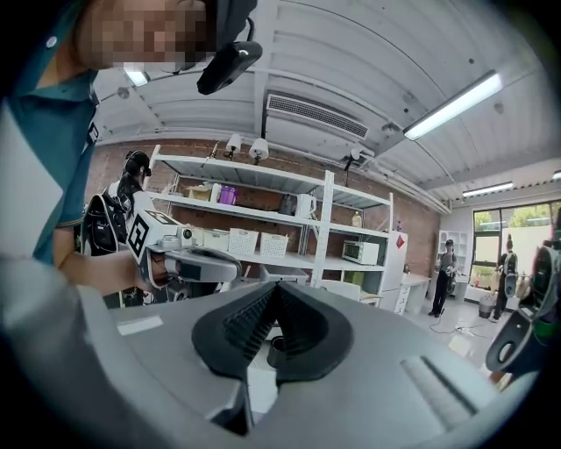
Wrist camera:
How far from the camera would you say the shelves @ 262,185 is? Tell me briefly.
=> The camera is separated from the shelves @ 262,185 by 68.4 in.
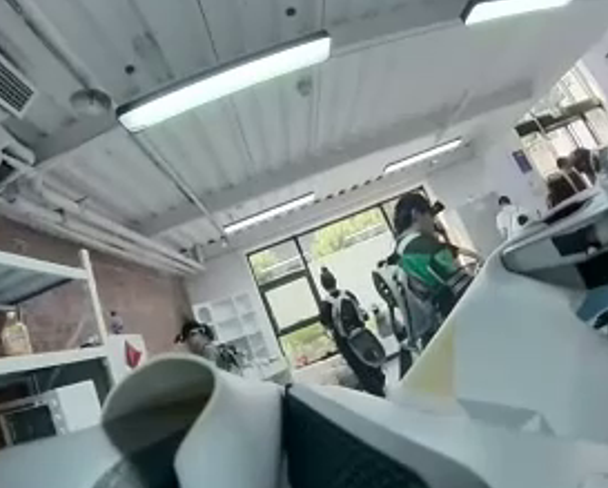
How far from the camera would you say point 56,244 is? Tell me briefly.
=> The camera is separated from point 56,244 by 92.8 in.
